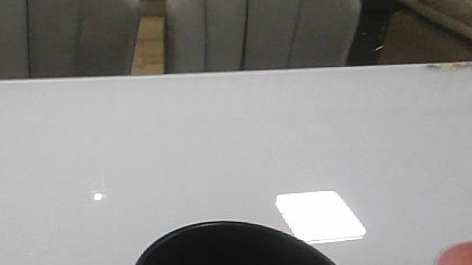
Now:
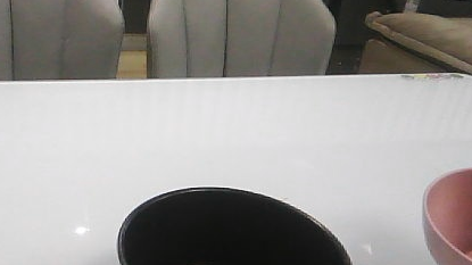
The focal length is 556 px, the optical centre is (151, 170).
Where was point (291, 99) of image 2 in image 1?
[311, 95]
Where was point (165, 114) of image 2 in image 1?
[181, 115]
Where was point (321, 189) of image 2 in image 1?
[338, 202]
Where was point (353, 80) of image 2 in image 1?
[376, 70]
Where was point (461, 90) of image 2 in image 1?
out of view
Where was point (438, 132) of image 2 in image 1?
[462, 133]
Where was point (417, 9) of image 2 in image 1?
out of view
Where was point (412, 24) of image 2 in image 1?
out of view
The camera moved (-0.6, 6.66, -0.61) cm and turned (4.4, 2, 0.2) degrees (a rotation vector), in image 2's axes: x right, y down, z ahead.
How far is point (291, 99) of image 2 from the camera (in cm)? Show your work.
In image 1: (311, 95)
Lens distortion: small
Without the rotation = (311, 95) rotated by (-4.4, -2, -0.2) degrees = (289, 138)
Parallax in y = 138 − 99 = 39 px
Pixels from centre = 138 − 170 = -32 px
Depth = (focal length × move down − pixels from centre × move ahead) ÷ parallax = (556 × 6.66 − (-32) × (-0.61)) ÷ 39 = (3702.96 − 19.52) ÷ 39 = 3683.44 ÷ 39 = 94.4 cm
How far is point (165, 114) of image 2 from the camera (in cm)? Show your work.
In image 1: (181, 115)
Lens distortion: small
Without the rotation = (181, 115) rotated by (-4.4, -2, -0.2) degrees = (161, 158)
Parallax in y = 158 − 114 = 44 px
Pixels from centre = 158 − 170 = -12 px
Depth = (focal length × move down − pixels from centre × move ahead) ÷ parallax = (556 × 6.66 − (-12) × (-0.61)) ÷ 44 = (3702.96 − 7.32) ÷ 44 = 3695.64 ÷ 44 = 84.0 cm
